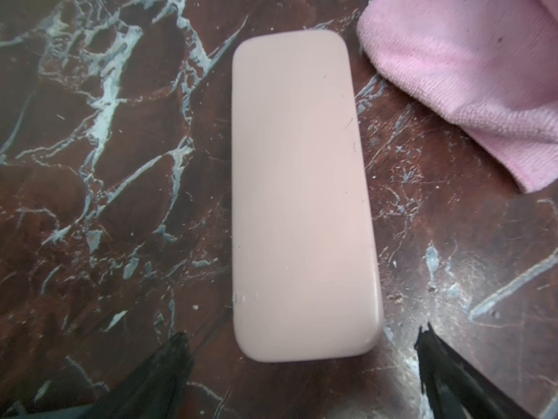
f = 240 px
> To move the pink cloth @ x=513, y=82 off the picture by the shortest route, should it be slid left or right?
Right.
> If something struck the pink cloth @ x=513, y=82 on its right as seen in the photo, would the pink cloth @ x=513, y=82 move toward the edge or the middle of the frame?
The middle.
